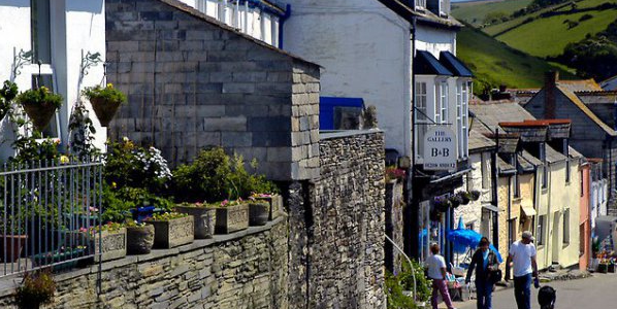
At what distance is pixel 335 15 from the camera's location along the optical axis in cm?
2977

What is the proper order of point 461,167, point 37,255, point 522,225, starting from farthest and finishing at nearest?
point 522,225 → point 461,167 → point 37,255

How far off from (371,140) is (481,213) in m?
16.3

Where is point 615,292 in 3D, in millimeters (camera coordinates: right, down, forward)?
(9698, 4352, 38614)

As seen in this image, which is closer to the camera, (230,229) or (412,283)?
(230,229)

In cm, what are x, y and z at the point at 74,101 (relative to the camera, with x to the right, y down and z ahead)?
(-316, -72, 1645)

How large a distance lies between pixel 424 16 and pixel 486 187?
1091 centimetres

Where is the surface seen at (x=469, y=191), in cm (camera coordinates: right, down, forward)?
(484, 110, 3662)

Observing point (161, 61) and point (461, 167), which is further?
point (461, 167)

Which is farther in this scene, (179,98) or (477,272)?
(477,272)

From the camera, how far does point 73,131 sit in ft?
54.3

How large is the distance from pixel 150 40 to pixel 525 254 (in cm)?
833

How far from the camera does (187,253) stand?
1454cm

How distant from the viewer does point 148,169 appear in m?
17.5

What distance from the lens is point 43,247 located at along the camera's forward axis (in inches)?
505

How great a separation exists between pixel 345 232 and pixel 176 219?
7698 mm

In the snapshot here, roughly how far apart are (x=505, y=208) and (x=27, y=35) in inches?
1112

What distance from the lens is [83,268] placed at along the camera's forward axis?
1236 cm

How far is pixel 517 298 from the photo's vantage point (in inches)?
917

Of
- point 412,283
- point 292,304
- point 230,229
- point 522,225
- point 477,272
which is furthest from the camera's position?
point 522,225

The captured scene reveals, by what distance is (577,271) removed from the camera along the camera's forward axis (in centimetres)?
4797

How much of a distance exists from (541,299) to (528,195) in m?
21.2

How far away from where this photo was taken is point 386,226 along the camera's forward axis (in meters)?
28.7
